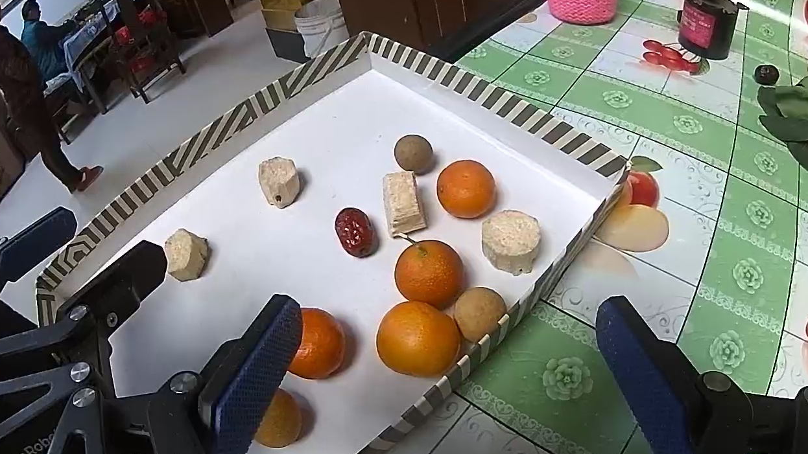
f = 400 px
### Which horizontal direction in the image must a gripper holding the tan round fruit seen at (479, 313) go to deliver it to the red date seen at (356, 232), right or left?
Left

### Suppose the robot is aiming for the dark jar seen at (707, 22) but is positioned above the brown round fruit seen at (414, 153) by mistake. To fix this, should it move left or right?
Right

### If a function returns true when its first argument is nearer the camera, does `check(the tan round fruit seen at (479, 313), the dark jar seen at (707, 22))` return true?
Yes

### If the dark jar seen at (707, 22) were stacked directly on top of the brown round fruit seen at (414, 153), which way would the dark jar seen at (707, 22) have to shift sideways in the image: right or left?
Left

